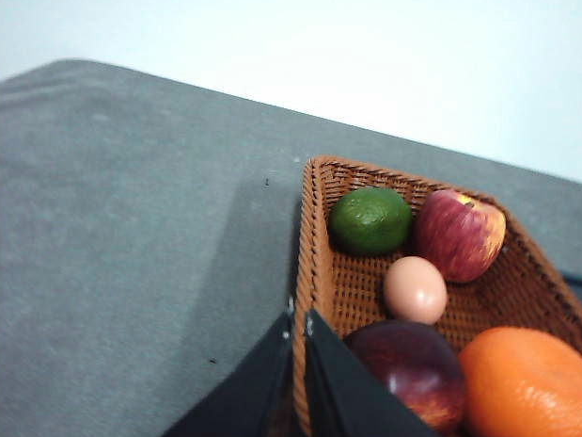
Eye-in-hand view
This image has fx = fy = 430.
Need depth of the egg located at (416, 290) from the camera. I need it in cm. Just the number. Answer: 28.9
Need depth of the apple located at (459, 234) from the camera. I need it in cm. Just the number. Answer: 33.3
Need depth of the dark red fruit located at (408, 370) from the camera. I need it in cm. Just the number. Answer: 19.7
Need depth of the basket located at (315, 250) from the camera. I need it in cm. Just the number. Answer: 26.7
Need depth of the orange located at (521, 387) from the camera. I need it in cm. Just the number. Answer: 20.8
